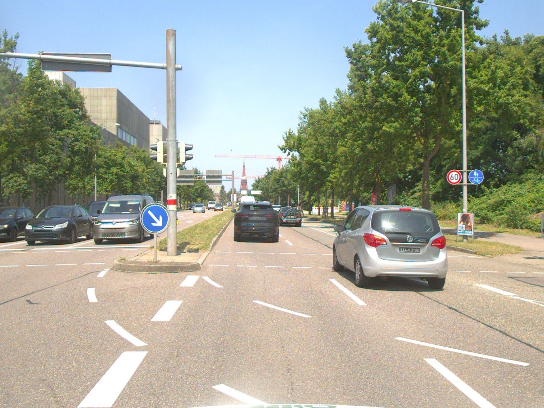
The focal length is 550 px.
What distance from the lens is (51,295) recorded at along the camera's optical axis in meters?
8.96

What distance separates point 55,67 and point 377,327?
12.6 metres

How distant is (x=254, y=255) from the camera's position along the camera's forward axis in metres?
16.7

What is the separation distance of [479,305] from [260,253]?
9.25 metres

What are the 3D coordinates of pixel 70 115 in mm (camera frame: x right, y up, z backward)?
(-16974, 7064, -45898)

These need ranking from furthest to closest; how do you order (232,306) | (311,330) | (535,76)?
(535,76) > (232,306) > (311,330)

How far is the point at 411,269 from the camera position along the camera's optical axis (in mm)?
9835

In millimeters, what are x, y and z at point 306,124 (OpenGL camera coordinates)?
(2406, 5268, -38366)

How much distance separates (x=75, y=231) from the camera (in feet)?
71.0

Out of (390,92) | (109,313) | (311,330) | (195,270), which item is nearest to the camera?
(311,330)

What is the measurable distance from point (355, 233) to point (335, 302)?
67.5 inches

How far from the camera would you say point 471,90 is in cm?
2563

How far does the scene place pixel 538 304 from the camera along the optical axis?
29.7 ft

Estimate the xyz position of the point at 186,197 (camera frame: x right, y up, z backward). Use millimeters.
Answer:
(-1969, 149, -12681)

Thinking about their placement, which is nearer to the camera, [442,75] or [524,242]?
[524,242]

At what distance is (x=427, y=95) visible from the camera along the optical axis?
26450 mm

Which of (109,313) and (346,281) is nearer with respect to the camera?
(109,313)

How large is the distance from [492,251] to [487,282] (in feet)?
24.9

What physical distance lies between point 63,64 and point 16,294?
28.4 ft

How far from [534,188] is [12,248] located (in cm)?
2988

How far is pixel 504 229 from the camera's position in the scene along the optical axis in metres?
30.4

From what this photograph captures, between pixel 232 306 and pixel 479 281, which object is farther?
pixel 479 281

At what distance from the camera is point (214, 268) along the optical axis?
12868 mm
